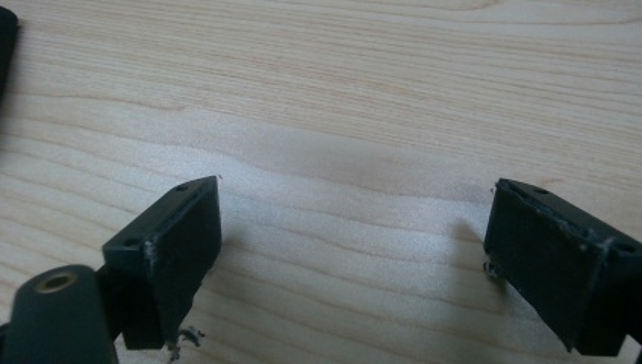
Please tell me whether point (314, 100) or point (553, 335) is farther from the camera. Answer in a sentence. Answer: Of the two, point (314, 100) and point (553, 335), the farther is point (314, 100).
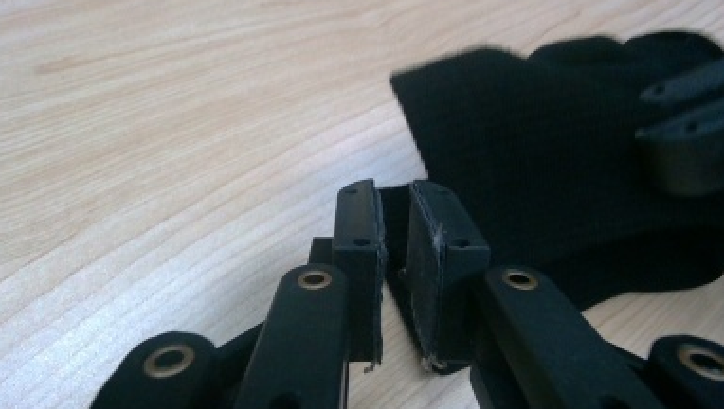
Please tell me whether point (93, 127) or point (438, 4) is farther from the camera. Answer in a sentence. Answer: Of the two, point (93, 127) and point (438, 4), the farther is point (438, 4).
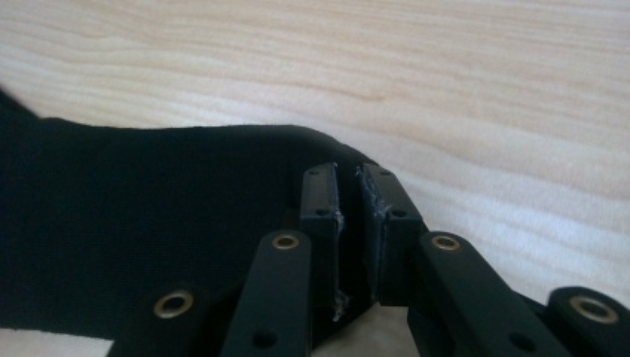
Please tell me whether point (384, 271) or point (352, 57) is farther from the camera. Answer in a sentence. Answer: Of the two, point (384, 271) and point (352, 57), the farther is point (352, 57).
